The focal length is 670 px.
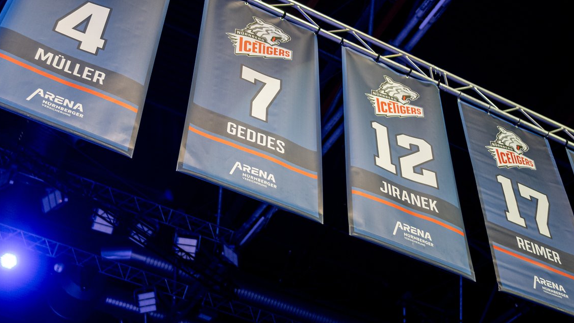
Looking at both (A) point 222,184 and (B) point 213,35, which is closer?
(A) point 222,184

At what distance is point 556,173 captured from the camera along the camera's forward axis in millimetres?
6631

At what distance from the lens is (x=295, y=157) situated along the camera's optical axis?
16.4 ft

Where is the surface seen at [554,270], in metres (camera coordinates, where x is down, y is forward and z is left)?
(0.93, 5.54, -2.26)

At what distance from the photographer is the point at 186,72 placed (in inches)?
445

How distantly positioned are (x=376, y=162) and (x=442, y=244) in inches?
32.4

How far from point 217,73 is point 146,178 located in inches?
341

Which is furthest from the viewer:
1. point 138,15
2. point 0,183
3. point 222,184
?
point 0,183

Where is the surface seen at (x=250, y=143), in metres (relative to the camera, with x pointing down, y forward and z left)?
(-0.13, 4.84, 0.26)

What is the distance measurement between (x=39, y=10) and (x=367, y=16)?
5.19 metres

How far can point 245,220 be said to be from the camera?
527 inches

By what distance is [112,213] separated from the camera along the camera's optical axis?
1196 cm

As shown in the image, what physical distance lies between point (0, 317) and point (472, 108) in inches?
444

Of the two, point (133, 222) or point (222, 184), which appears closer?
point (222, 184)

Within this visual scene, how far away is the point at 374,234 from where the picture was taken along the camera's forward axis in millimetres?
4761

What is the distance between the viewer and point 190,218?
12744mm

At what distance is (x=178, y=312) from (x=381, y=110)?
809cm

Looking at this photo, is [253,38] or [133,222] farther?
[133,222]

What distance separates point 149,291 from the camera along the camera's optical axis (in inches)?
516

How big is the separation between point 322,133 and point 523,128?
364 centimetres

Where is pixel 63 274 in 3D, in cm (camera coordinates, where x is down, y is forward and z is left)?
(201, 1288, 399)

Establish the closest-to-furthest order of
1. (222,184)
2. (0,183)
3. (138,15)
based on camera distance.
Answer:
(222,184)
(138,15)
(0,183)

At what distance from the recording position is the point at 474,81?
10537 millimetres
